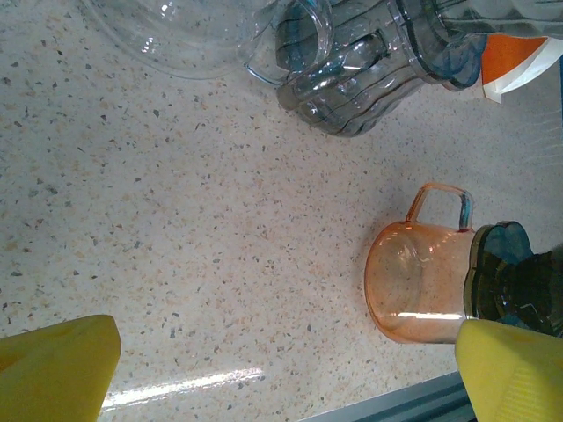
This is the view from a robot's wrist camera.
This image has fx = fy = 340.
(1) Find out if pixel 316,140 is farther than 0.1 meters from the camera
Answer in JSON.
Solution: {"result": true}
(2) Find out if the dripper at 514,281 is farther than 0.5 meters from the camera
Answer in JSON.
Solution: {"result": false}
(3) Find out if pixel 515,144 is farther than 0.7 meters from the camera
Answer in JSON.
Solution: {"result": false}
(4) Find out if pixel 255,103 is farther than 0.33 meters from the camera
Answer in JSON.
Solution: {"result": false}
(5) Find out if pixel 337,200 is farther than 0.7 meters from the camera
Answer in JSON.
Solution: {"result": false}
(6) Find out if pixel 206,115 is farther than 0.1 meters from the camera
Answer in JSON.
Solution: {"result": true}
